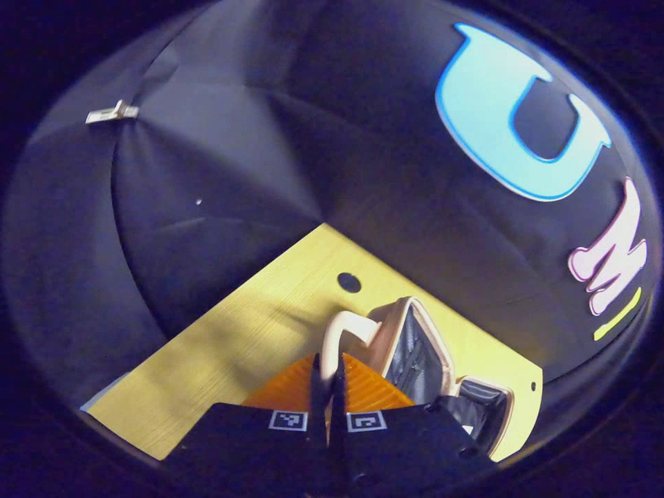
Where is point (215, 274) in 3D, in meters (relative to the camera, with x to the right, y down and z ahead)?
(-0.277, 0.069, 0.472)

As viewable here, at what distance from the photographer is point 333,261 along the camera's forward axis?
0.457 m

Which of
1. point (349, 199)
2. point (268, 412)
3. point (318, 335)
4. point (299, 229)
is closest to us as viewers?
point (268, 412)

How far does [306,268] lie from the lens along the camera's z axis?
41.4 centimetres

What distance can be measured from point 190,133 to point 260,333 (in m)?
0.389

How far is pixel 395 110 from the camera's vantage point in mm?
252

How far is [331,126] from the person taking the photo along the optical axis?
31.5 centimetres

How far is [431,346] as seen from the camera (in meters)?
0.284

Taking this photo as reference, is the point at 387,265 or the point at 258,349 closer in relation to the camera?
the point at 258,349

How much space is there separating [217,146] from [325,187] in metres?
0.231

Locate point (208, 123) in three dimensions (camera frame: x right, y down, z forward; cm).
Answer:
(-21.1, -24.7, 27.9)

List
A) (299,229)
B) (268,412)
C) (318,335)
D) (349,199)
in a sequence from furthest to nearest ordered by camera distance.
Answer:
1. (299,229)
2. (349,199)
3. (318,335)
4. (268,412)

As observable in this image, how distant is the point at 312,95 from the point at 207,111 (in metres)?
0.181

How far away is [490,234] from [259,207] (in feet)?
1.508

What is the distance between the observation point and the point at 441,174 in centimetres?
29.2

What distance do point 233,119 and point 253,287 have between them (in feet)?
1.095

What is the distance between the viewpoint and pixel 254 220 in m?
0.475

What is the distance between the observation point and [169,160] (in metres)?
0.285

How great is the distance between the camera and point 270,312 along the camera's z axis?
0.311m

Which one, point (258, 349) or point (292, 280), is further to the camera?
point (292, 280)

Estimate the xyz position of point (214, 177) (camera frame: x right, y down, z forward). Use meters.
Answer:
(-0.227, -0.158, 0.363)

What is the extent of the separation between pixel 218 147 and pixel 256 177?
0.342ft

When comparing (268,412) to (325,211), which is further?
(325,211)
